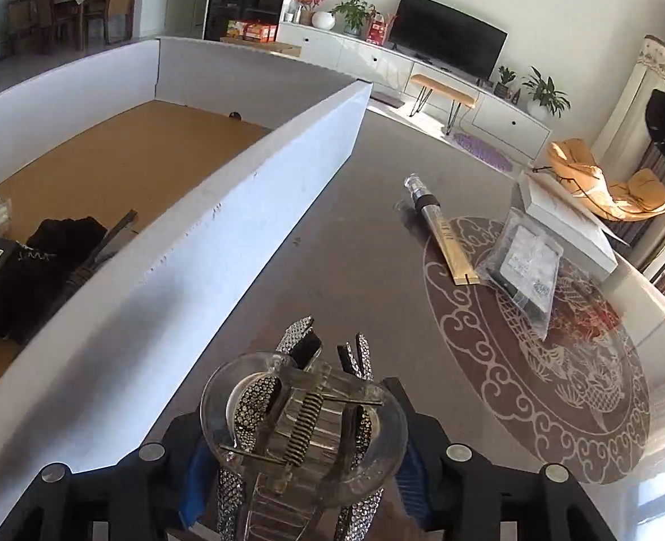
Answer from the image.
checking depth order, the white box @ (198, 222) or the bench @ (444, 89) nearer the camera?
The white box.

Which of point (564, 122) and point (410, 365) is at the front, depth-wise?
Point (410, 365).

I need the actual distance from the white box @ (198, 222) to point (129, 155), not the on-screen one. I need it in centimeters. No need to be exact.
27 centimeters.

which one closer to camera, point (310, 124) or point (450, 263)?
Point (310, 124).

